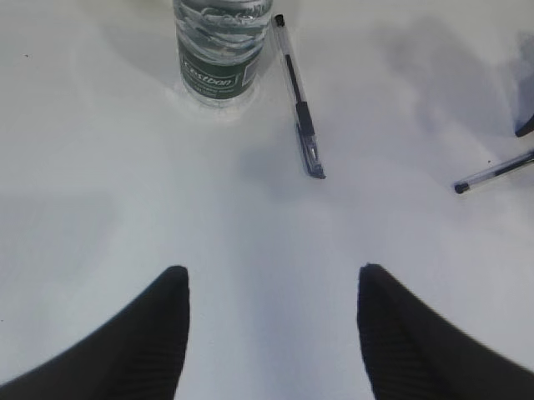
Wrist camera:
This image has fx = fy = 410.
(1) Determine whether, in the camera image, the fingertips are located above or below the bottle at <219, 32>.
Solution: below
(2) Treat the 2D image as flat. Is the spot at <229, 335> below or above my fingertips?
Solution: below
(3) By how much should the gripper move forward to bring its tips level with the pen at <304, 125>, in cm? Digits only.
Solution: 24.0
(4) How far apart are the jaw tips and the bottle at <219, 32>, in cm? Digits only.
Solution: 17.3
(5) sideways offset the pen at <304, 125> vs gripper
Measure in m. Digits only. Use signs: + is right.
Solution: 0.028
